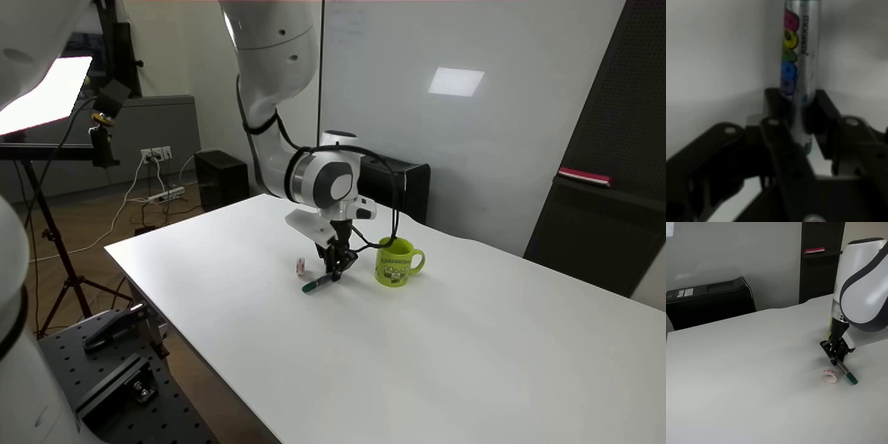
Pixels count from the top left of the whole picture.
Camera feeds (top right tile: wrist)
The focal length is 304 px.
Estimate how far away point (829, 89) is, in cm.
17.1
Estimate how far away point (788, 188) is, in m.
0.082
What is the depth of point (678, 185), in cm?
9.0
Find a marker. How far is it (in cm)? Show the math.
Location: (802, 44)
Endpoints: (782, 37), (819, 39)
Size in the image = sqrt((819 - 782)^2 + (39 - 37)^2) = 37 px
Real size ≈ 1.8 cm
Depth = focal length * real size / size in the image = 304 * 1.8 / 37 = 14.8 cm
